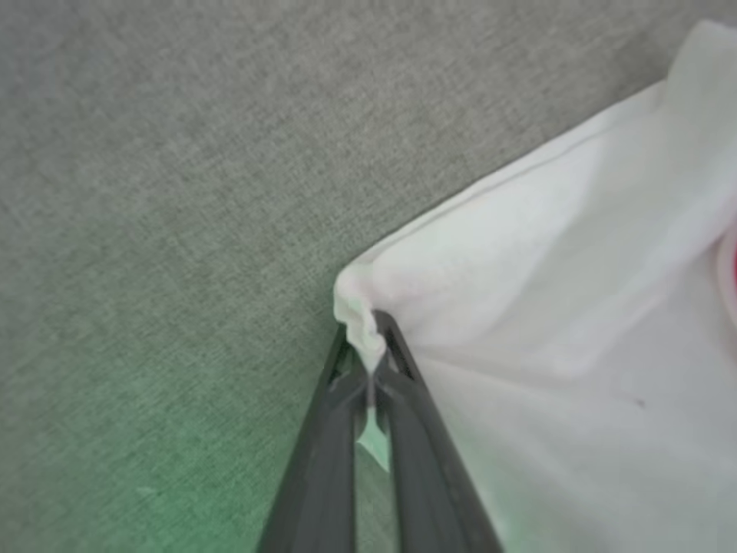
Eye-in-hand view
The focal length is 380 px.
Question: Where along the depth axis is pixel [218, 223], counting from the camera, in centimetres?
Answer: about 8.2 cm

Question: How far do you reckon pixel [285, 54] is from pixel [329, 286], in centimetres?
Answer: about 5.1 cm

Question: Pixel [185, 336] and pixel [610, 161]: distance, in centimetres?
Answer: about 10.9 cm

Question: From where this photo was taken, how far away is pixel [586, 69], in centimetres?
Answer: about 8.2 cm

Question: What is the depth value of pixel [610, 161], in centimetres?
Answer: about 8.9 cm

Question: I'd like the distance from the camera to pixel [185, 336]. (Unit: centimetres)
Answer: about 8.5 cm

